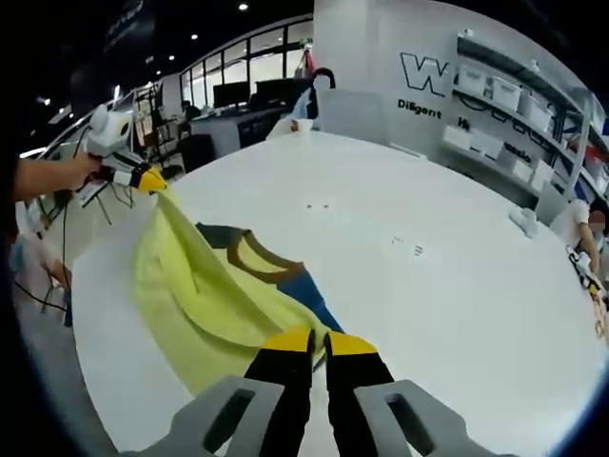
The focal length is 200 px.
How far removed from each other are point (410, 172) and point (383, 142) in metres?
0.64

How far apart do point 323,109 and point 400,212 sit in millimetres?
841

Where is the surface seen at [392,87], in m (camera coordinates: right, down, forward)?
(0.901, -1.761, 1.739)

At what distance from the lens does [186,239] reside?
23.3cm

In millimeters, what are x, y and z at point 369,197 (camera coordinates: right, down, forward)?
(124, -92, 443)

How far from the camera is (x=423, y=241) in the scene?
0.34 m

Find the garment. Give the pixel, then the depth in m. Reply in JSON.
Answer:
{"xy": [190, 295], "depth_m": 0.215}

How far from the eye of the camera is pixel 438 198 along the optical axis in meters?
0.47

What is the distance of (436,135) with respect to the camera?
1.79 metres

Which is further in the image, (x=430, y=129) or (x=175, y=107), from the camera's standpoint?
(x=175, y=107)

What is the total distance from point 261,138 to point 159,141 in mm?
3015

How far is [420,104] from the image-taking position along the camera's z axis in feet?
5.54

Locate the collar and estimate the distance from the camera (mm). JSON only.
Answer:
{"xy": [257, 259], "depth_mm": 295}

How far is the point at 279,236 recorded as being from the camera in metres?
0.34

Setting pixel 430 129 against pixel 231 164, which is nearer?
pixel 231 164

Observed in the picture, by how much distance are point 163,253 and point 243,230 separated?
15.0cm

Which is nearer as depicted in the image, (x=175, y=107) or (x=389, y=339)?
(x=389, y=339)

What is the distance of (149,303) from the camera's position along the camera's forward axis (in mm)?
203

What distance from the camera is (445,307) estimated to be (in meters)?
0.24
